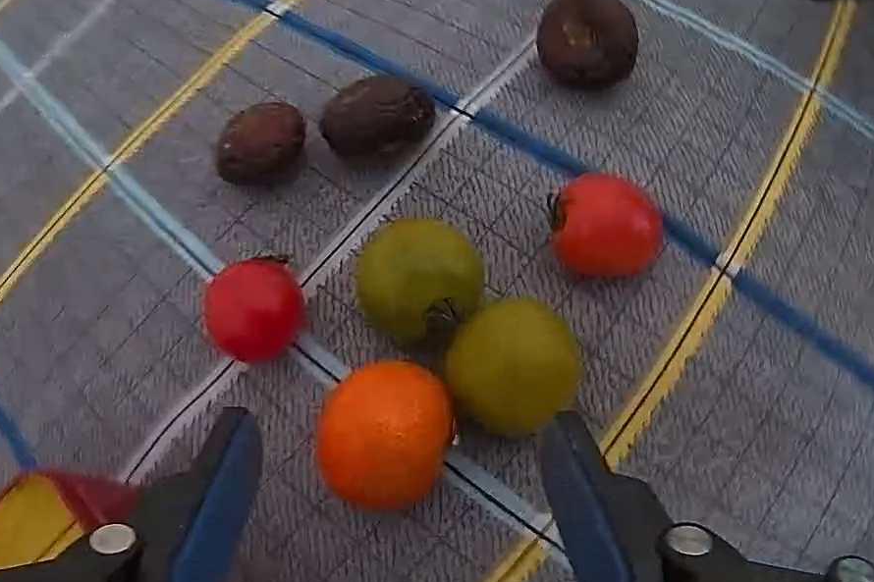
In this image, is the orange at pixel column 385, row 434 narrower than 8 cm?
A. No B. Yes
B. Yes
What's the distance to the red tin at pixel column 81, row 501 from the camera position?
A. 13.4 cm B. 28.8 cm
A. 13.4 cm
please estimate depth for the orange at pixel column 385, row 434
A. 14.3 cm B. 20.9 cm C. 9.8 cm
A. 14.3 cm
